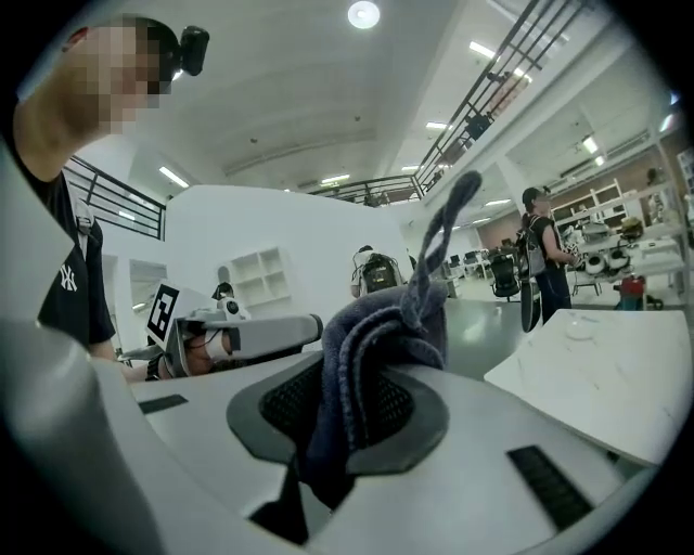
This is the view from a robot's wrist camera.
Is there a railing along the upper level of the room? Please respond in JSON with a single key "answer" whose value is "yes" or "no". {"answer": "yes"}
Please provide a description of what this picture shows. A fisheye view shows a dark blue cloth with a loop held at the gripper in a bright, white-walled workspace, with several people, tables and shelves in the surroundings.
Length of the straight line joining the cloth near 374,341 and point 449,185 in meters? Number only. 4.29
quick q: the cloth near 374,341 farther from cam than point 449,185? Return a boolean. false
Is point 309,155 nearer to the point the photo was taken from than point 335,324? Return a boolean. false
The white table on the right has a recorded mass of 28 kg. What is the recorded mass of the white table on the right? The recorded mass of the white table on the right is 28 kg.
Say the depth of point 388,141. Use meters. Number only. 4.44
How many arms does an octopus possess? An octopus possesses eight arms.
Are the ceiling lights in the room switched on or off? The ceiling lights are switched on.
